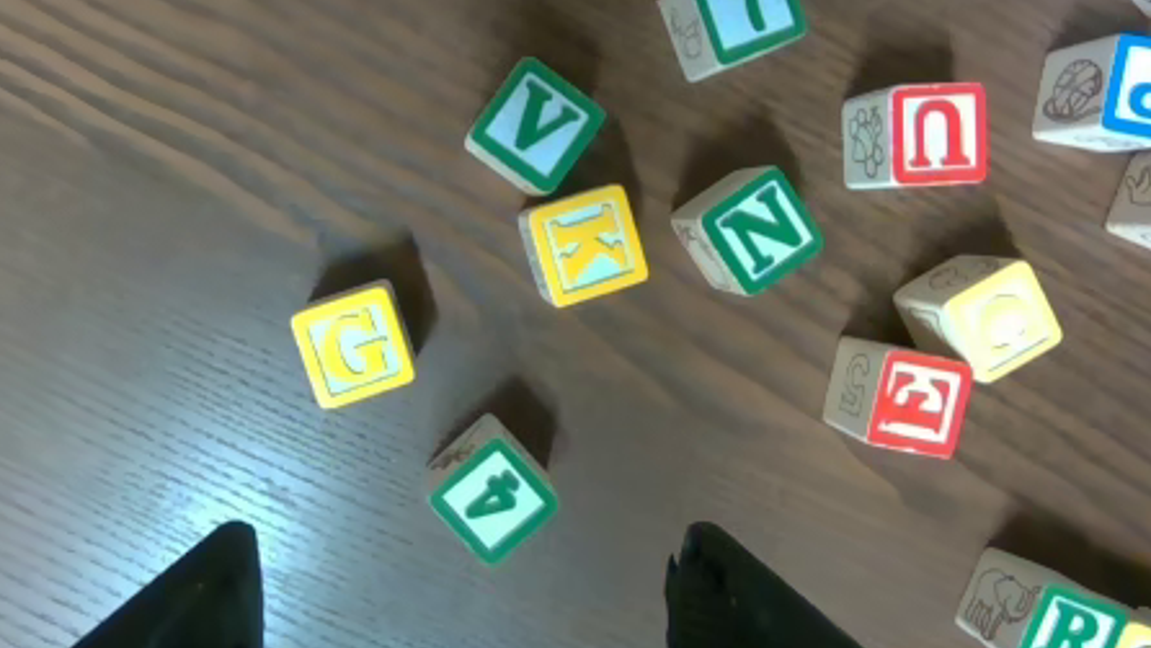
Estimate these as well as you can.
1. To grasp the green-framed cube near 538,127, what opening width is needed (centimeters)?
2.9
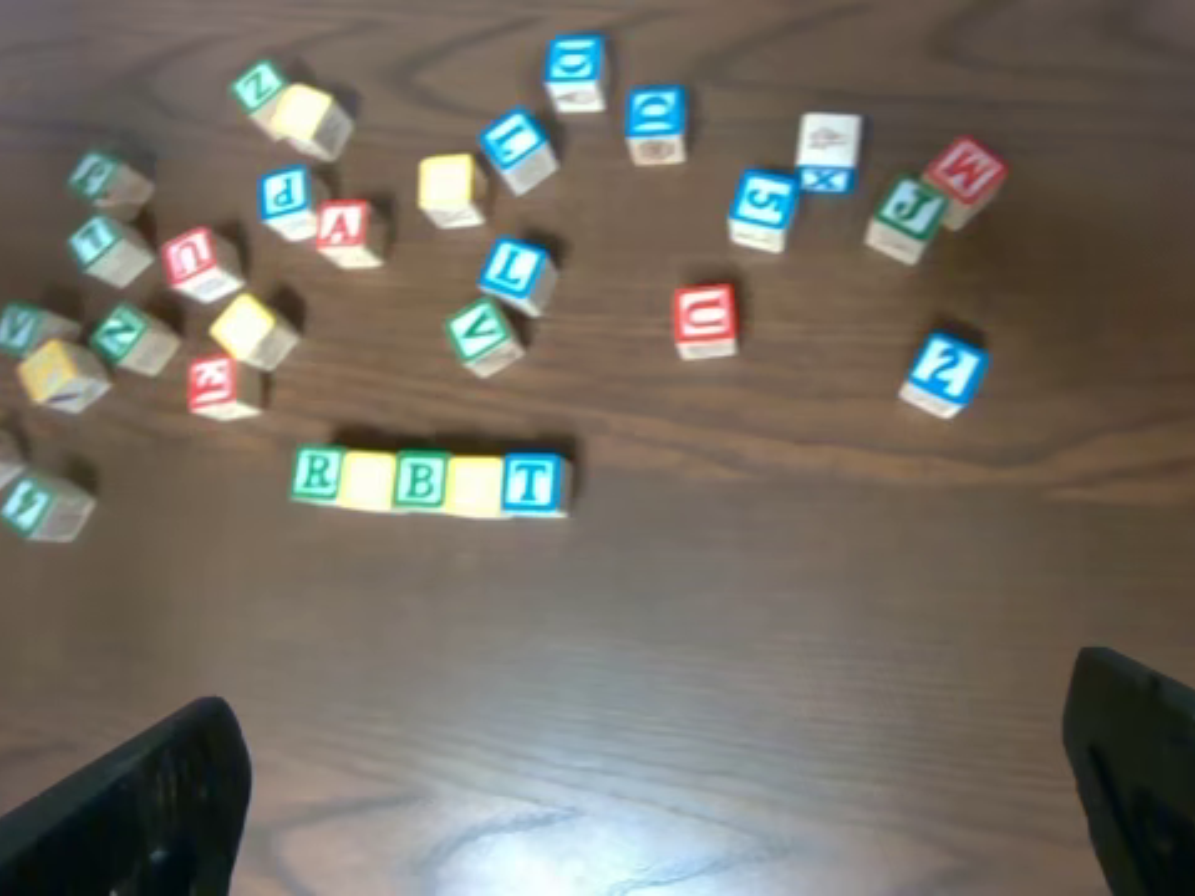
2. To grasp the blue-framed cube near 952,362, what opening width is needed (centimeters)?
3.1
